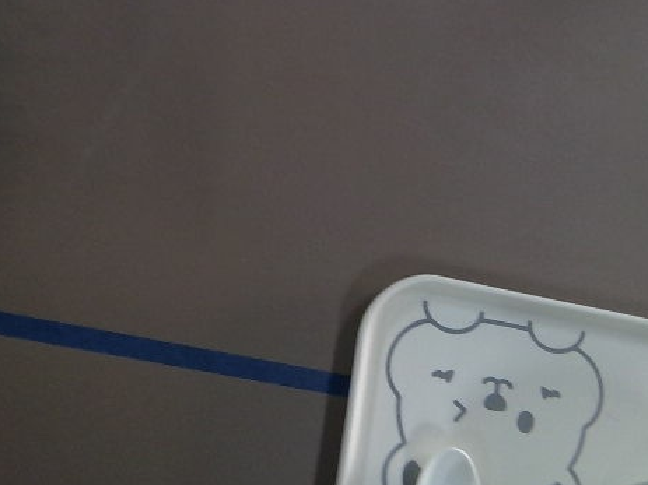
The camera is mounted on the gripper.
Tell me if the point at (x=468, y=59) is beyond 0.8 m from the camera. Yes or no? No.
